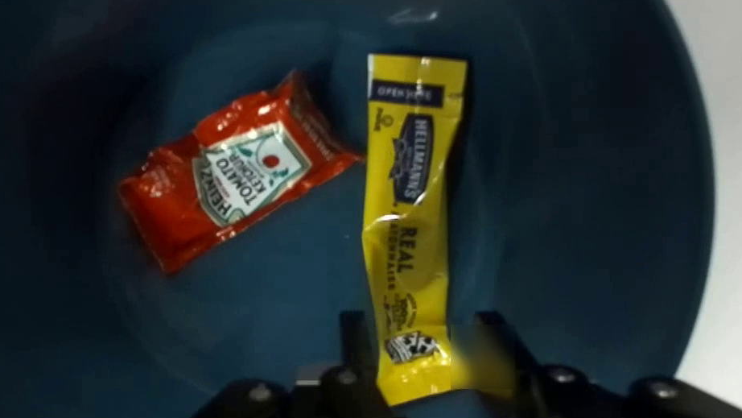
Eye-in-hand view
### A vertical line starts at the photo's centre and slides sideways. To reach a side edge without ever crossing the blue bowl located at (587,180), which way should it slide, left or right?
Left

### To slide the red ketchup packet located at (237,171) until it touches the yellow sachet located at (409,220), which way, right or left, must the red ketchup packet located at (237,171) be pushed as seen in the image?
Right

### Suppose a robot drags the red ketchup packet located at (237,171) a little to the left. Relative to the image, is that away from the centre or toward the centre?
Away from the centre

